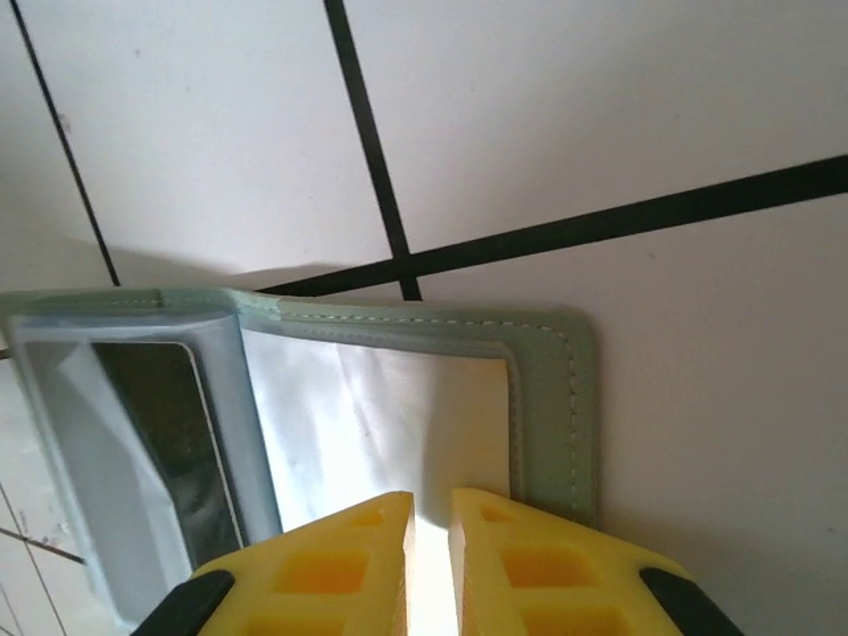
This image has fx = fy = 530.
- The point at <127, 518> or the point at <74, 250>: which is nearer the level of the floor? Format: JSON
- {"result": "point at <74, 250>"}
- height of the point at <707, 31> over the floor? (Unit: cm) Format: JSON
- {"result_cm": 0.0}
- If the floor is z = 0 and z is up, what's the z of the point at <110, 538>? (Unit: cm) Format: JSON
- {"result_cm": 2.2}
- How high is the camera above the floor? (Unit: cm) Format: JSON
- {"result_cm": 7.2}
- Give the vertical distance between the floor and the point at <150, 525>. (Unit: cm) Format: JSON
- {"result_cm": 2.0}
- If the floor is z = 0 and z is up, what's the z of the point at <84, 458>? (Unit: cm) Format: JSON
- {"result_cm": 2.2}
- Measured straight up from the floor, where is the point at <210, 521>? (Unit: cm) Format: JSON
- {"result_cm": 1.6}
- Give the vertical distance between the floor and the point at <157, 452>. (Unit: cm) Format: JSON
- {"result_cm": 1.8}
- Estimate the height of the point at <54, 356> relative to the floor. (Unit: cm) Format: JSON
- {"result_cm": 2.2}
